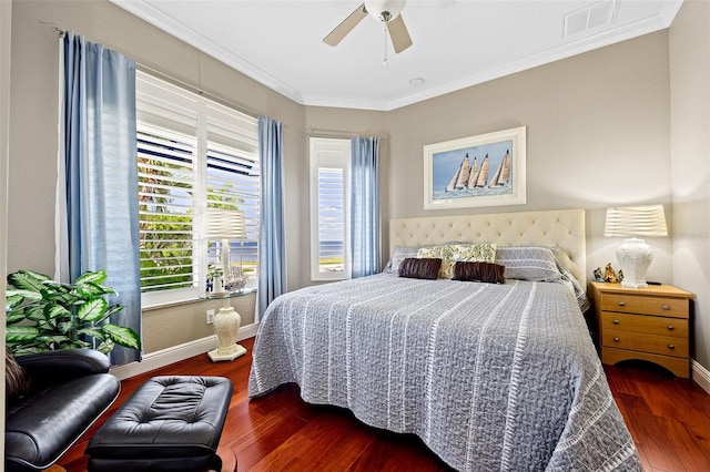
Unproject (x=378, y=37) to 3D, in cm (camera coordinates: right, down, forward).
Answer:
(22, -187, 287)

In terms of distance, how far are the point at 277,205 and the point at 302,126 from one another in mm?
1241

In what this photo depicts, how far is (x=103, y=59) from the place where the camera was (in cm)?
219

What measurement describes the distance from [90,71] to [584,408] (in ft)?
10.9

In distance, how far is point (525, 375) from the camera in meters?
1.19

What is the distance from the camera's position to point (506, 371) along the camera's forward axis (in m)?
1.23

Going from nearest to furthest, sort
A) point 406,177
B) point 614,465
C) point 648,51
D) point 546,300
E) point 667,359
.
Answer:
1. point 614,465
2. point 546,300
3. point 667,359
4. point 648,51
5. point 406,177

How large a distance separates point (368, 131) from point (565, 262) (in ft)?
9.23

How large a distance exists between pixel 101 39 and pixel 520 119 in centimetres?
384

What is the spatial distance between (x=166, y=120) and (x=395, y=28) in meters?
2.05

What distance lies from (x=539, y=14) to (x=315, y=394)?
3.46m

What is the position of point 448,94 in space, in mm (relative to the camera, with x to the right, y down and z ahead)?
(1161, -1752, 3781)

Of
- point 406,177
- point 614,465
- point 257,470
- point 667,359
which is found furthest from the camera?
point 406,177

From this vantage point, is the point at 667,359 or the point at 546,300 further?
the point at 667,359

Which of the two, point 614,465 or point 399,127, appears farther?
point 399,127

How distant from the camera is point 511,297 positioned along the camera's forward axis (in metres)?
2.04

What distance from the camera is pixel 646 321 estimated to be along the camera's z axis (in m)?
2.36

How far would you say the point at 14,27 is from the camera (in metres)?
1.88

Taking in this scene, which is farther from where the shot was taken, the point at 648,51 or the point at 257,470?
the point at 648,51

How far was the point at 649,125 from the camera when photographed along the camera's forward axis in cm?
273

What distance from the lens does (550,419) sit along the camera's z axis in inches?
44.0

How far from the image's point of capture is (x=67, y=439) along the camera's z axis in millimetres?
1068

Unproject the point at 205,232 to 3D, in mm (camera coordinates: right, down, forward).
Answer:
(-1272, -33, 2604)
